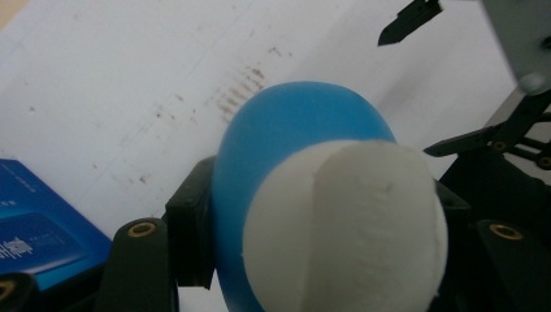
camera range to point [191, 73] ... 13 inches
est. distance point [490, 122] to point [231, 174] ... 14 inches
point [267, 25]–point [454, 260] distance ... 13 inches
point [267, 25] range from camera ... 13 inches
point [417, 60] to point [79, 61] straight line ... 16 inches
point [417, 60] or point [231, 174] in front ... point [231, 174]
